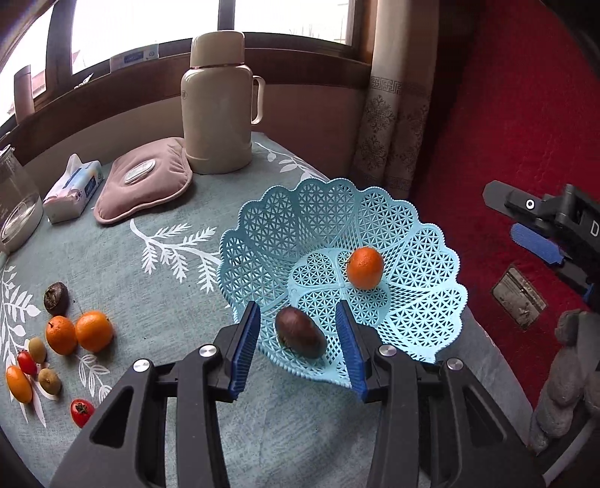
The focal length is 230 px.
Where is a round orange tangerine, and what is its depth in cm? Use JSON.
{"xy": [365, 268], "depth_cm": 19.5}
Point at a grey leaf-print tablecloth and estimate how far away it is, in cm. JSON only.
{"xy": [169, 285], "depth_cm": 20.3}
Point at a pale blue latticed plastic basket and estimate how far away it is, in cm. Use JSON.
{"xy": [413, 233], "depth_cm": 23.5}
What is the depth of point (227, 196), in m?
0.309
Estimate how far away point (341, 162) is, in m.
0.909
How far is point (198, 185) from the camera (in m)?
0.319
